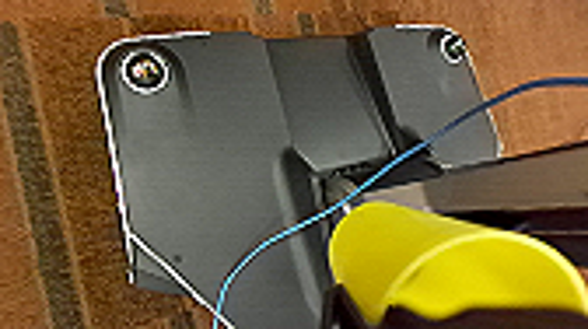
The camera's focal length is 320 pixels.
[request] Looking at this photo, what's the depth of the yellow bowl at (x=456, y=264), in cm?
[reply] 14.3 centimeters or so.
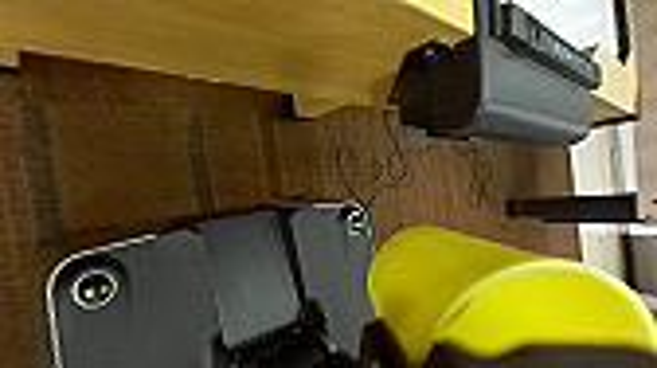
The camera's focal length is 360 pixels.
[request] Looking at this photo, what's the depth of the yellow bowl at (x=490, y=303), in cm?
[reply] 17.5 centimeters or so.
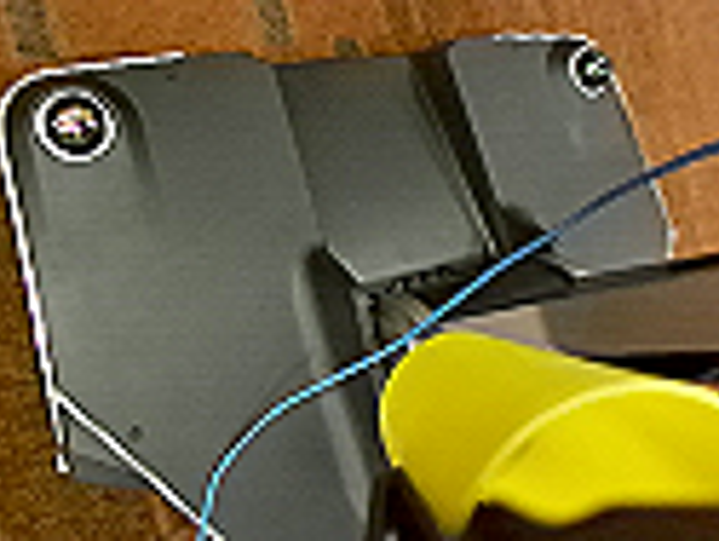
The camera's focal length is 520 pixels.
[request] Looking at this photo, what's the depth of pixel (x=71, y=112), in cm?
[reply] 37.3 centimeters or so.
